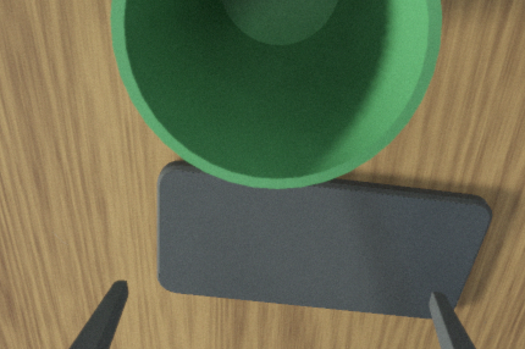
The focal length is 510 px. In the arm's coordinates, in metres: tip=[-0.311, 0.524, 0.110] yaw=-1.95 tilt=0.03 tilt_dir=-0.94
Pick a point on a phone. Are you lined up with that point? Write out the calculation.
Phone: at (316, 242)
Going straight down, the gripper lands at: (281, 128)
Offset right in the picture ≈ 0.019 m
Offset up in the picture ≈ -0.056 m
Picture right, in the arm's axes = (cos(yaw), sin(yaw)) = (cos(-1.95), sin(-1.95)) = (-0.370, -0.929)
Picture up, in the arm's axes = (-sin(yaw), cos(yaw)) = (0.929, -0.370)
Move = offset right · picture right + offset up · picture up = 0.019 · (-0.370, -0.929) + (-0.056) · (0.929, -0.370) = (-0.059, 0.003) m
Goal = tip + move = (-0.311, 0.524) + (-0.059, 0.003) = (-0.370, 0.527) m
Length of the move = √((-0.059)² + 0.003²) = 0.059 m
Lined up (within 0.02 m)? 0.059 ≥ 0.02, so no
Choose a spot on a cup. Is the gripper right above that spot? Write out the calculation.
Cup: at (276, 37)
Going straight down, the gripper lands at: (281, 128)
Offset right in the picture ≈ -0.002 m
Offset up in the picture ≈ 0.041 m
Picture right, in the arm's axes = (cos(yaw), sin(yaw)) = (cos(-1.95), sin(-1.95)) = (-0.370, -0.929)
Picture up, in the arm's axes = (-sin(yaw), cos(yaw)) = (0.929, -0.370)
Move = offset right · picture right + offset up · picture up = -0.002 · (-0.370, -0.929) + 0.041 · (0.929, -0.370) = (0.039, -0.013) m
Goal = tip + move = (-0.311, 0.524) + (0.039, -0.013) = (-0.272, 0.511) m
Length of the move = √(0.039² + (-0.013)²) = 0.041 m
Lined up (within 0.02 m)? 0.041 ≥ 0.02, so no
